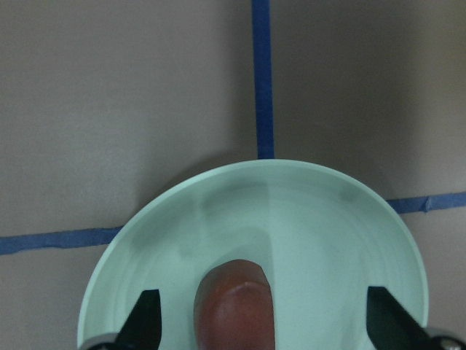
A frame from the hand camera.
* **Cam-frame fingertip up/down to face the plate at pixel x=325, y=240:** up
* **the plate left-right relation to gripper:** right
* **camera depth of the plate (mm):** 206
